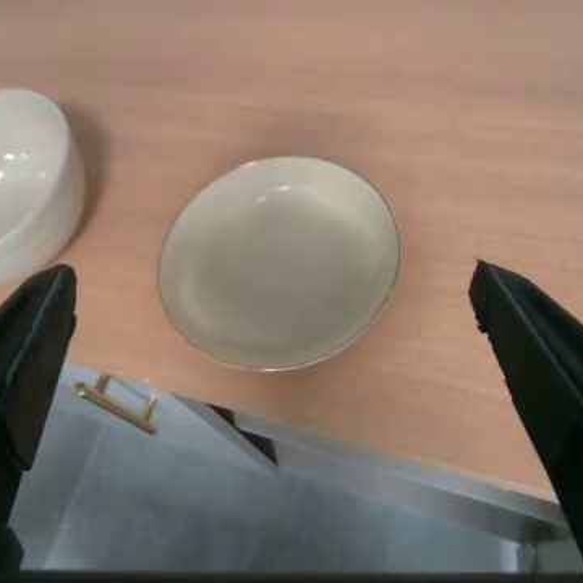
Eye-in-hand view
the bowl seen at x=280, y=251 physical width (cm): 14.2
the bowl seen at x=280, y=251 distance to camera (cm): 32.1
